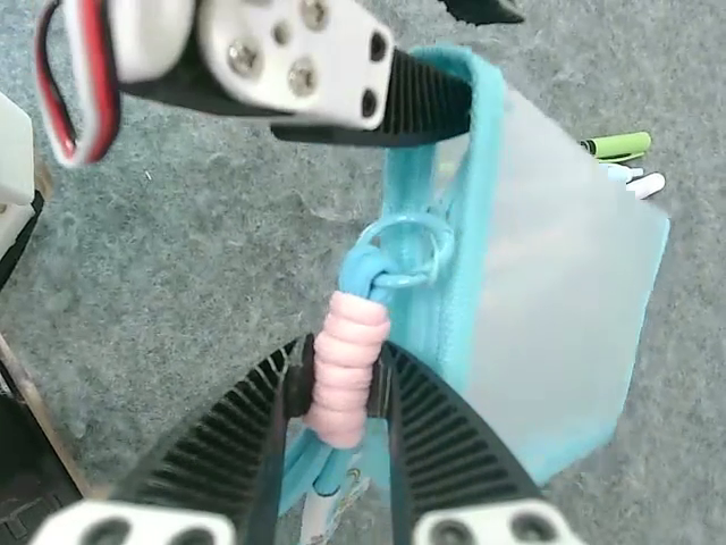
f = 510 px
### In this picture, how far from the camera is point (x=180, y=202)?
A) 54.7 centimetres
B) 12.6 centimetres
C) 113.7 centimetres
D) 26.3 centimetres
D

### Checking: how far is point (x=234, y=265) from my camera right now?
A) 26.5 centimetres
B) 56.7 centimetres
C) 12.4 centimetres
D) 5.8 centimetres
A

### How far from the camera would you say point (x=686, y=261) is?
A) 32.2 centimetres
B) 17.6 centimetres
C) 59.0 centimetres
A

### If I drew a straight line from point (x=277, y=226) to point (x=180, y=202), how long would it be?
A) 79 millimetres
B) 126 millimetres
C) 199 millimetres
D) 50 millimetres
D

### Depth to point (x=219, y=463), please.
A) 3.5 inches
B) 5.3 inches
A

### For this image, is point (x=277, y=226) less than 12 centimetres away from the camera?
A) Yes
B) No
B

